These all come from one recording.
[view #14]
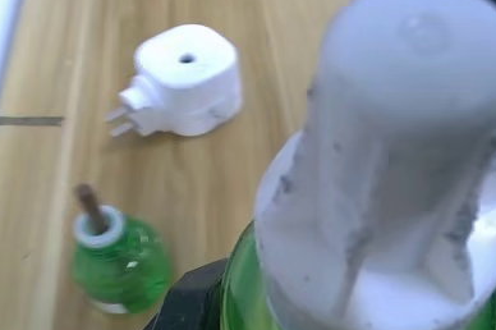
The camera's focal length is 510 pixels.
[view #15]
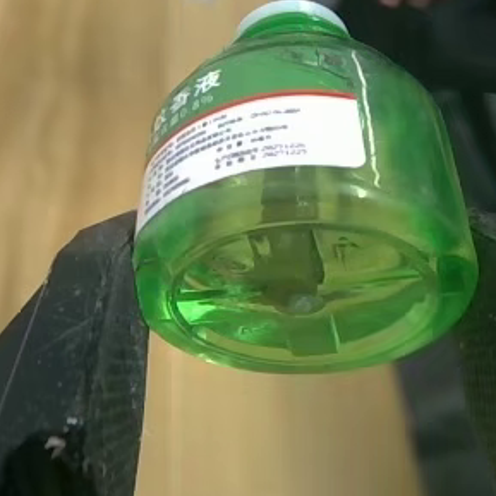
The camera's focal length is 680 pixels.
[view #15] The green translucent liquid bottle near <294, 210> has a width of 4 centimeters.
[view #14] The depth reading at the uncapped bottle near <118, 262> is 23 centimeters.
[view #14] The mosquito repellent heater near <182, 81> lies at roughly 30 centimeters from the camera.
